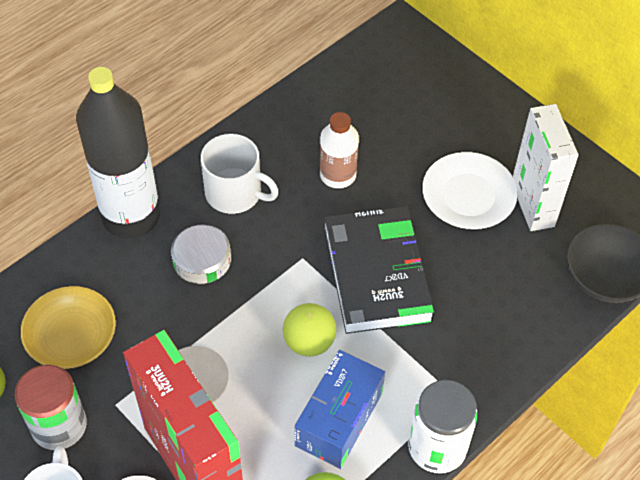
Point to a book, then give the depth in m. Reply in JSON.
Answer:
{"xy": [378, 270], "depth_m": 1.638}

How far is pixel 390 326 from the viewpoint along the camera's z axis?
161.9 cm

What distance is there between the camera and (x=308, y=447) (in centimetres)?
149.6

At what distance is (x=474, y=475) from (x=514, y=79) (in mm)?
934

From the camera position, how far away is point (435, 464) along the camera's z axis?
57.96 inches

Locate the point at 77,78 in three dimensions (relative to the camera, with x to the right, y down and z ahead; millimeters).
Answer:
(-638, -425, 3005)

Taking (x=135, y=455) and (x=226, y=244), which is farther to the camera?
(x=226, y=244)

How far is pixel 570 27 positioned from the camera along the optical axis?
1692 mm

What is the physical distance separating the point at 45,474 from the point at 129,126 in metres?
0.458

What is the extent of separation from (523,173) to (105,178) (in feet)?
2.002

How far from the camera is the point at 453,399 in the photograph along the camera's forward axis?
1416 mm

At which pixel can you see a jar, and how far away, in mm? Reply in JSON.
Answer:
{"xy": [442, 426], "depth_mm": 1396}

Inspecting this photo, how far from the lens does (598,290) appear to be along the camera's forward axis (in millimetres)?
1652

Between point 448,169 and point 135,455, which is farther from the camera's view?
point 448,169

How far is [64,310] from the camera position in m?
1.621

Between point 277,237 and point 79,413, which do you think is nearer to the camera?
point 79,413

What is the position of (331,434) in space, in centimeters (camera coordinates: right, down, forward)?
(1.5, 24.8, 145.4)

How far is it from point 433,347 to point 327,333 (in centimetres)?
16.0

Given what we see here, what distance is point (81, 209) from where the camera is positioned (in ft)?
9.104
